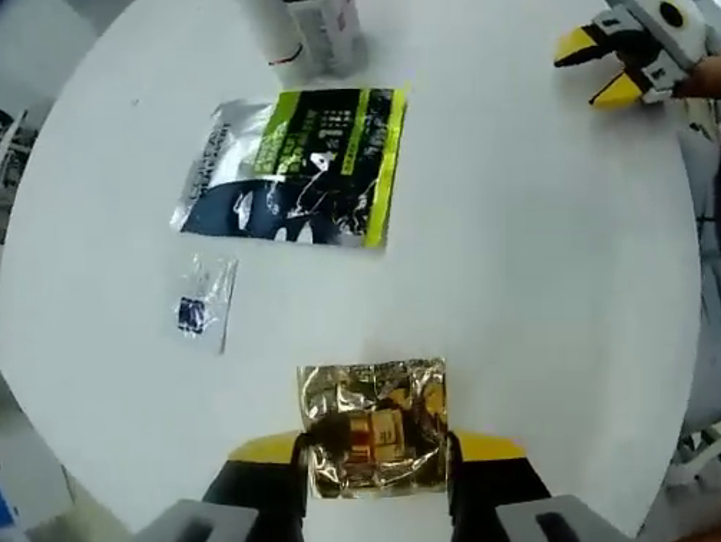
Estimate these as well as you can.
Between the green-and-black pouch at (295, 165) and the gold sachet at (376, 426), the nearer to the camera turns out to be the gold sachet.
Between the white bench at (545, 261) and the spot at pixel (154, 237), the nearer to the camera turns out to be the white bench at (545, 261).
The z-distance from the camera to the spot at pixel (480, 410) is 14.6 centimetres.
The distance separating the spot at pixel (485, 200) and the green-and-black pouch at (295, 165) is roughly 11.8 centimetres.
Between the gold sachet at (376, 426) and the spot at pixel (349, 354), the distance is 6.5 centimetres.
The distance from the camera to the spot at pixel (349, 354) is 16.1 centimetres.
